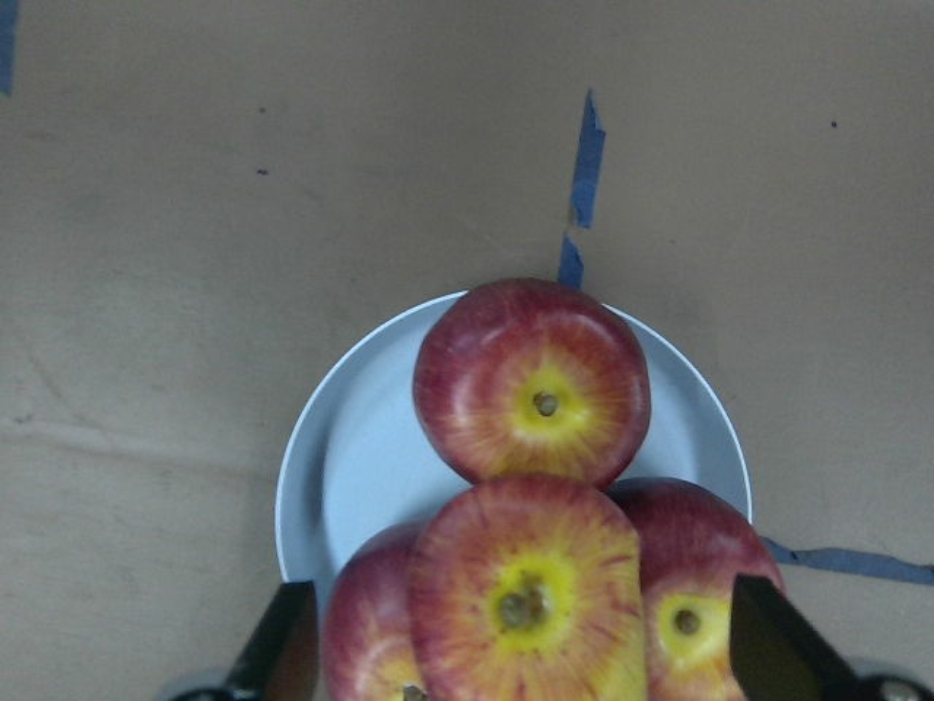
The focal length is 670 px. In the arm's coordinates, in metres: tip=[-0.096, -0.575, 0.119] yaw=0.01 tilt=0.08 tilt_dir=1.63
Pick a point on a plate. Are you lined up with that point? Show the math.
Plate: pixel (361, 470)
Where the gripper would land: (520, 590)
Gap right in the image ≈ -0.057 m
Gap up in the image ≈ 0.010 m
Image right, in the arm's axes = (cos(yaw), sin(yaw)) = (cos(0.01), sin(0.01)) = (1.000, 0.010)
Image up, in the arm's axes = (-sin(yaw), cos(yaw)) = (-0.010, 1.000)
Move = gap right × image right + gap up × image up = -0.057 × (1.000, 0.010) + 0.010 × (-0.010, 1.000) = (-0.057, 0.009) m
Goal = tip + move = (-0.096, -0.575) + (-0.057, 0.009) = (-0.153, -0.566) m
Length of the move = √((-0.057)² + 0.009²) = 0.058 m
Lined up (within 0.02 m)? 0.058 ≥ 0.02, so no
